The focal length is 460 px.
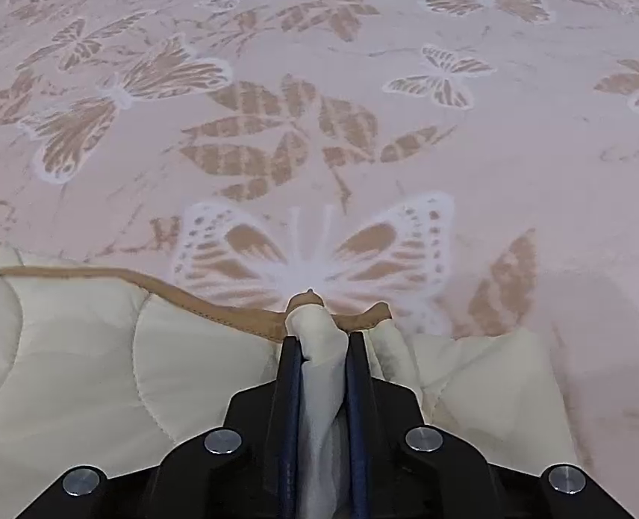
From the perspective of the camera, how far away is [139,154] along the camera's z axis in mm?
227

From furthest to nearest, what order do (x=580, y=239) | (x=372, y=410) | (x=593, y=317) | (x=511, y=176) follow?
(x=511, y=176) > (x=580, y=239) > (x=593, y=317) > (x=372, y=410)

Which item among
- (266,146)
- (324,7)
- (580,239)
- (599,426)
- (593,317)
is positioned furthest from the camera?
(324,7)

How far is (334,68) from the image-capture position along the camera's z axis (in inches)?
10.23

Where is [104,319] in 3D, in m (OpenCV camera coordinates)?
(-0.077, 0.022, 0.154)

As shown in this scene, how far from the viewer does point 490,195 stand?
0.586 feet

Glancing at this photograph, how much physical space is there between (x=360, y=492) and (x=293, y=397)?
3.2 cm

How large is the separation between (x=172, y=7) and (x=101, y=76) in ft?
0.45

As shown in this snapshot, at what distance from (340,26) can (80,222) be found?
0.22 metres

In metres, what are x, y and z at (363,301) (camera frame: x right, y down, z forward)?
(0.015, 0.014, 0.154)

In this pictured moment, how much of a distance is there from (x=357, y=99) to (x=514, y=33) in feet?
0.48

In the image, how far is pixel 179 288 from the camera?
0.17m

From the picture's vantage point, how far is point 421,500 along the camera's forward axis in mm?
68

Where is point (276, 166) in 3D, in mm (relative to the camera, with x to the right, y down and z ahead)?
(-19, -42, 206)

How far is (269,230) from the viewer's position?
18.0 cm

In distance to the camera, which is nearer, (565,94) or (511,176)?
(511,176)

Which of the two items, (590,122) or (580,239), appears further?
(590,122)

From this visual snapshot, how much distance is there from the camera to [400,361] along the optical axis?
0.410 ft

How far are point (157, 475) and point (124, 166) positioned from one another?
0.19m

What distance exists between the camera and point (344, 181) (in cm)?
19.4

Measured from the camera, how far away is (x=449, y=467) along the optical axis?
0.07 meters

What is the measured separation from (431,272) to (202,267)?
0.276ft

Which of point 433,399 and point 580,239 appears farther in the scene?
point 580,239
